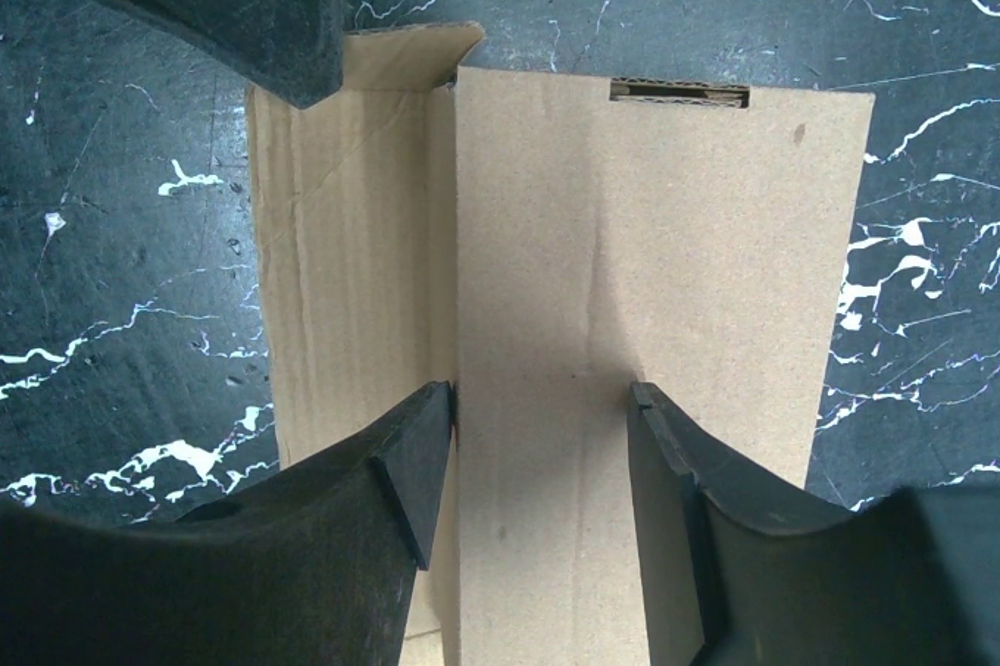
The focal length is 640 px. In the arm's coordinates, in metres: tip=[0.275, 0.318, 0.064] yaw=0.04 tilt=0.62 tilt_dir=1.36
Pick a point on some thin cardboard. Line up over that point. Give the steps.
Thin cardboard: at (647, 235)
Spot straight below the gripper: (535, 394)
Gap right in the image ≈ 0.024 m
Gap up in the image ≈ 0.037 m
Image right, in the arm's axes = (cos(yaw), sin(yaw)) = (cos(0.04), sin(0.04)) = (0.999, 0.040)
Image up, in the arm's axes = (-sin(yaw), cos(yaw)) = (-0.040, 0.999)
Move = gap right * image right + gap up * image up = 0.024 * (0.999, 0.040) + 0.037 * (-0.040, 0.999) = (0.022, 0.038) m
Goal = tip + move = (0.275, 0.318) + (0.022, 0.038) = (0.297, 0.356) m
Distance to move = sqrt(0.022^2 + 0.038^2) = 0.044 m
Lined up already (within 0.02 m)? 0.044 >= 0.02, so no
